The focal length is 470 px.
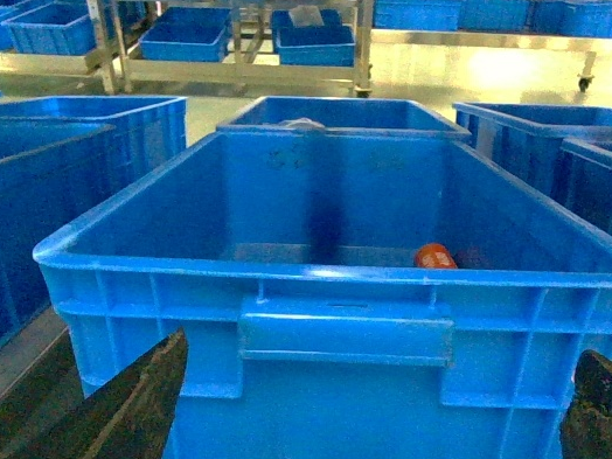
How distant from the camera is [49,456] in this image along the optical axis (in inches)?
2.62

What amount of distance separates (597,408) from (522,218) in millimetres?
312

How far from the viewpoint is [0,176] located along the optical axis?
0.43 metres

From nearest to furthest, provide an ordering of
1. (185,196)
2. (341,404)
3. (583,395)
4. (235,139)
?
(583,395) → (341,404) → (185,196) → (235,139)

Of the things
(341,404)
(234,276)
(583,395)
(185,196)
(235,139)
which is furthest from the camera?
(235,139)

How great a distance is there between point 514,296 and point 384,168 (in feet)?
1.36

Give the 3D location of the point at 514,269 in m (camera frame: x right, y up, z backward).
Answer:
(0.173, -0.033, -0.380)

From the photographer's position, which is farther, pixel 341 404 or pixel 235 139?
pixel 235 139

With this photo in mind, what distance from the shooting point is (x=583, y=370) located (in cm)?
9.4

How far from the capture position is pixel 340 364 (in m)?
0.24

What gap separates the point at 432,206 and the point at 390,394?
42.9cm

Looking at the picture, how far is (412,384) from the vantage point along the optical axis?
24.1 cm

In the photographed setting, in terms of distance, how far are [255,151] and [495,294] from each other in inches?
17.71

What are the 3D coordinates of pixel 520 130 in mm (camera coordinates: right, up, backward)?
(328, 152, -708)

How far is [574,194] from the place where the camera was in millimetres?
606

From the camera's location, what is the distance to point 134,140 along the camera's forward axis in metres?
0.80

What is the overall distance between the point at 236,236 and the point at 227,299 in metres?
0.43

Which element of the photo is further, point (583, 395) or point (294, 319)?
point (294, 319)

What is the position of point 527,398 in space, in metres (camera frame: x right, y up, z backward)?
(0.118, -0.091, -0.242)

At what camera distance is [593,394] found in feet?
0.29

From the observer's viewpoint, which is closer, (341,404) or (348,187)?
(341,404)

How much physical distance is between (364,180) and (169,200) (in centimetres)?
29.5

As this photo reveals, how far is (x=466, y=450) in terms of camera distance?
25.9cm
